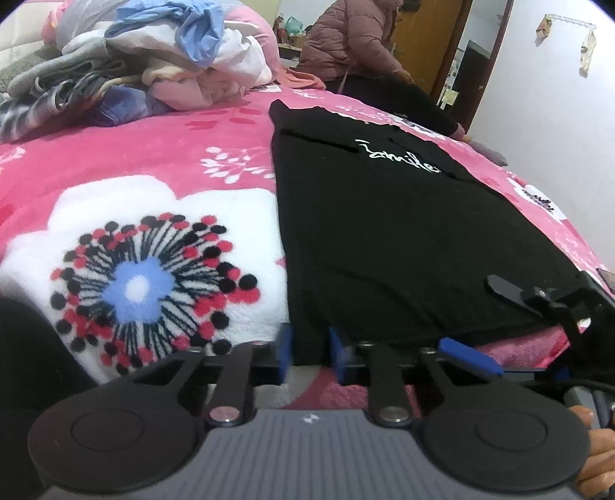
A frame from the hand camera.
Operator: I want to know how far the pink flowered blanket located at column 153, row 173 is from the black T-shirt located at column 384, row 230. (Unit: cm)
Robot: 21.3 cm
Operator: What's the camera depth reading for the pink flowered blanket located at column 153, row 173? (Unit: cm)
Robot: 22.4 cm
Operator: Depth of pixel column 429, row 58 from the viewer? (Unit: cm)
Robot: 196.8 cm
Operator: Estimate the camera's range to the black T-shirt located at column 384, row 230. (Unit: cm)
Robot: 24.2 cm
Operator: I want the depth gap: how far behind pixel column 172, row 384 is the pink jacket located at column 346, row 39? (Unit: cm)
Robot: 79.3 cm
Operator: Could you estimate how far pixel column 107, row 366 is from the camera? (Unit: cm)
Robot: 14.0 cm
